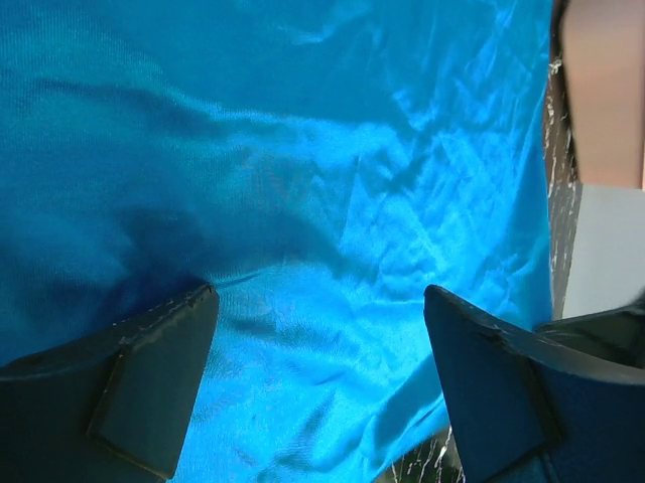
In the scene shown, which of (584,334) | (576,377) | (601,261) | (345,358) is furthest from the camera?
(601,261)

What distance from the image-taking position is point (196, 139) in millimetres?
139

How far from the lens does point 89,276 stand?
0.120 m

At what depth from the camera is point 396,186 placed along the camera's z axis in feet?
0.780

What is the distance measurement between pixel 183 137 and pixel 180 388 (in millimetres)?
83

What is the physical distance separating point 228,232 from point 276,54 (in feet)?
0.246

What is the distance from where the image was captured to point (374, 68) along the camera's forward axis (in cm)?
20.6

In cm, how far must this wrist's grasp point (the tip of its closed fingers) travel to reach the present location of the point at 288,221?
4.3

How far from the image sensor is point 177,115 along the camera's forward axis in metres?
0.133

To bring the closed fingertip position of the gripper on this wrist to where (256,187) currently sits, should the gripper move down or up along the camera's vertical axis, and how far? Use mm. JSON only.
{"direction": "up", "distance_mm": 43}

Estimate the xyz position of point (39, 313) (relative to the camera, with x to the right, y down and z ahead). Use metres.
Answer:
(-0.082, 0.020, 0.112)

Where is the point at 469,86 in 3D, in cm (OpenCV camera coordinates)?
(10.8, -11.8, 28.9)

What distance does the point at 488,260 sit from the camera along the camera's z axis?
0.366 meters

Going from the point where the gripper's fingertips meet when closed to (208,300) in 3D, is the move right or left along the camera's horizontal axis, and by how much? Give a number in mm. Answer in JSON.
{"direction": "left", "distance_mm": 40}

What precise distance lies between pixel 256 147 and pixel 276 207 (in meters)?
0.027

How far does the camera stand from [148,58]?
12.3 cm

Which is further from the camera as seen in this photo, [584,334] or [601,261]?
[601,261]

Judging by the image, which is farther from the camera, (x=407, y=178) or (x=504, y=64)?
(x=504, y=64)

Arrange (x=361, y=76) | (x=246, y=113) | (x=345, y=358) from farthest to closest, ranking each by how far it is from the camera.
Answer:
(x=345, y=358) → (x=361, y=76) → (x=246, y=113)

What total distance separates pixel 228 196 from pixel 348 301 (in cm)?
9.6

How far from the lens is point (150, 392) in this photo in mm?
95

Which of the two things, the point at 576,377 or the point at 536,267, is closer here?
the point at 576,377

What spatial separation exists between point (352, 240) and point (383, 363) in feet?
0.301

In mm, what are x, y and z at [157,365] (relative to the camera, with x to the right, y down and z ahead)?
(-42, 31, 99)

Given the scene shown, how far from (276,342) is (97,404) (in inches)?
4.45

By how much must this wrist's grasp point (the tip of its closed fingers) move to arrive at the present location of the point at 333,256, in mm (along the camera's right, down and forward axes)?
(7, -14, 53)

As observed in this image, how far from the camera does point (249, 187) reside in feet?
0.521
